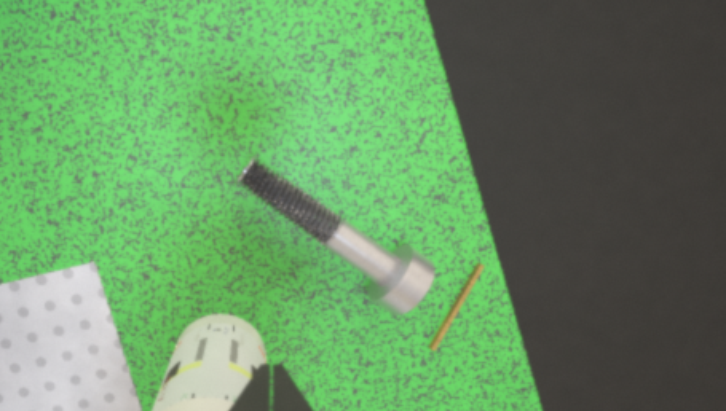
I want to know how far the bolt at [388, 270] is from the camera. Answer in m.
0.272 meters
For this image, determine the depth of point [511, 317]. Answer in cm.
32.6 centimeters
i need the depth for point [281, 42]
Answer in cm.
26.9 centimeters
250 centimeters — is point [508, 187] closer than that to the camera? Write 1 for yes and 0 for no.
1
